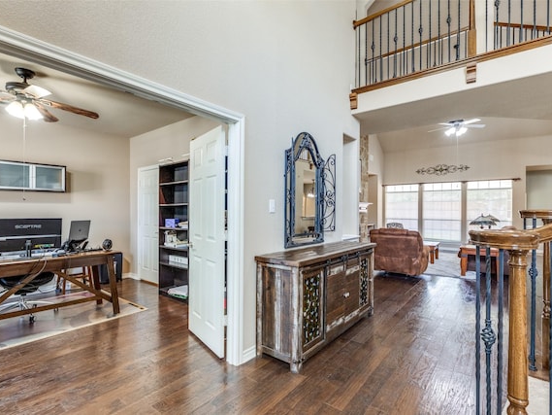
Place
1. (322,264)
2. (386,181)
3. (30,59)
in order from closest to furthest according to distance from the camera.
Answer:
(30,59) → (322,264) → (386,181)

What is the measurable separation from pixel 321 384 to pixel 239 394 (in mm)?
611

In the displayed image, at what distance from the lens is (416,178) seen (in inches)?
380

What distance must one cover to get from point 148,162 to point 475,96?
5.11 metres

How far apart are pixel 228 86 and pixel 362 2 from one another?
3.69 m

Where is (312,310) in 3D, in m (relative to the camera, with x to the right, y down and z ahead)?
(0.32, 0.89, 2.54)

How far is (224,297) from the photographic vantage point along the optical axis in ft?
8.36

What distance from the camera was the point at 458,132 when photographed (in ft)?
22.1

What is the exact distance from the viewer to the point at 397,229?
5.41 metres

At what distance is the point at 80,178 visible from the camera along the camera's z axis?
17.0ft

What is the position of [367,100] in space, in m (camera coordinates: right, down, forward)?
(1.27, -1.49, 4.11)

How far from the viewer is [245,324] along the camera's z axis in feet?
8.27

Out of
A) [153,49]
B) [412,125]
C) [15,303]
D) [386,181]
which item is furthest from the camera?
[386,181]

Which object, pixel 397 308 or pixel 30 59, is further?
pixel 397 308

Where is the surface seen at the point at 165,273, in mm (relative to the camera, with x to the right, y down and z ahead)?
(-1734, 1033, 4581)

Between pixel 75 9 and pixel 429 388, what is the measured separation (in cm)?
326

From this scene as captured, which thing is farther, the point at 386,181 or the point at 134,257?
the point at 386,181

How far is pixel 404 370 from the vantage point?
2.38 meters

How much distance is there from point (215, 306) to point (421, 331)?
2186mm

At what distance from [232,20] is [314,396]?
2959 mm

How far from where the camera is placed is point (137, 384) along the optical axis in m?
2.17

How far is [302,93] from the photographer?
3246 millimetres

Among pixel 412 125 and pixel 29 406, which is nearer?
pixel 29 406
